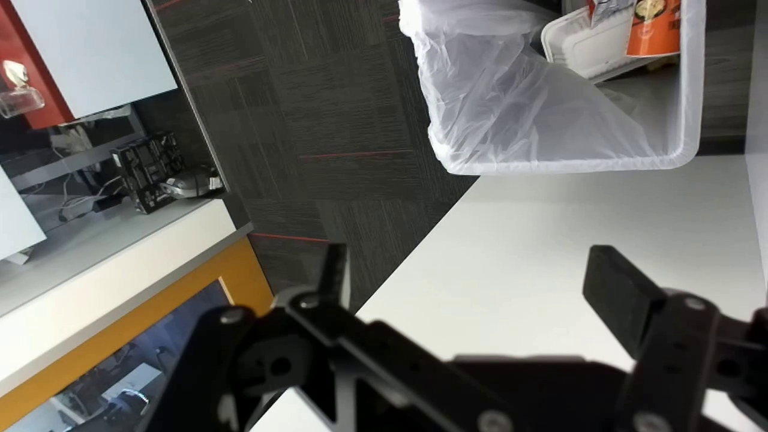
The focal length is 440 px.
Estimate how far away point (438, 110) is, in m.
0.74
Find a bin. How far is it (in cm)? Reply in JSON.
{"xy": [524, 119], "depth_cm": 75.3}
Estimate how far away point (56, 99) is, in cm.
196.3
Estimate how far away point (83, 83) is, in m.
2.05
